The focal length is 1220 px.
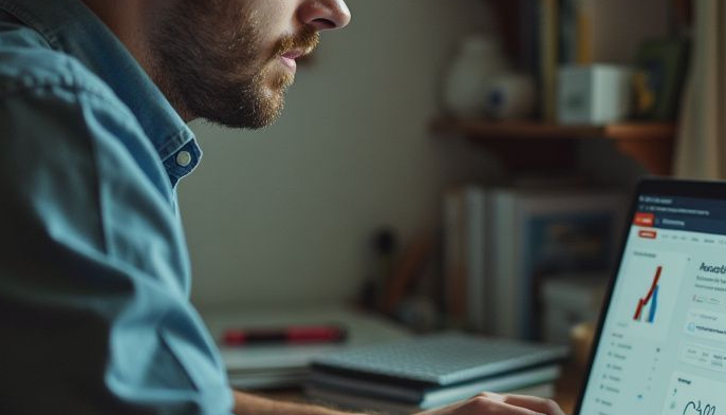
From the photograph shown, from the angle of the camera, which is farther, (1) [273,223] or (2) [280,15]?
(1) [273,223]

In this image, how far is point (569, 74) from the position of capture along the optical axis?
76.5 inches

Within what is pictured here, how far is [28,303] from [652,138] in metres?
1.30

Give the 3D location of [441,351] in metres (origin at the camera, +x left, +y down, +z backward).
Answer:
(-0.11, 0.20, -1.71)

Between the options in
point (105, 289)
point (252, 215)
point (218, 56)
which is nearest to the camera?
point (105, 289)

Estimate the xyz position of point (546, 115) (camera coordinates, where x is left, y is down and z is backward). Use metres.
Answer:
(-0.33, -0.16, -2.15)

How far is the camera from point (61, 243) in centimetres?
74

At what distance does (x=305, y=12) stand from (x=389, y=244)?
4.05 ft

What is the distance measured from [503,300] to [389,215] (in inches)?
15.5

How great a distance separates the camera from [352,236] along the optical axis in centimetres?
245

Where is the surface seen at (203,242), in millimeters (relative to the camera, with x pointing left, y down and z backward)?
(304, 67, -2370)

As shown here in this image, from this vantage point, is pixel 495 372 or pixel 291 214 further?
pixel 291 214

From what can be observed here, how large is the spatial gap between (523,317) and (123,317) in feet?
4.68

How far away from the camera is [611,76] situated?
74.5 inches

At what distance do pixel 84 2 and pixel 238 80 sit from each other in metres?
0.16

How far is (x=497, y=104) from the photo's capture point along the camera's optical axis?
2203 mm

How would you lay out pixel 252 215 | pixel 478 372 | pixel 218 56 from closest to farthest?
pixel 218 56 → pixel 478 372 → pixel 252 215

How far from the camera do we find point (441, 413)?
46.5 inches

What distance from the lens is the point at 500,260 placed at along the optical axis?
84.9 inches

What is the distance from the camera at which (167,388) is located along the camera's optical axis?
2.46 ft

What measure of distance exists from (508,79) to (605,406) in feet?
3.50

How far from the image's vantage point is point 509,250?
2123mm

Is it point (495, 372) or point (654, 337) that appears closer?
point (654, 337)
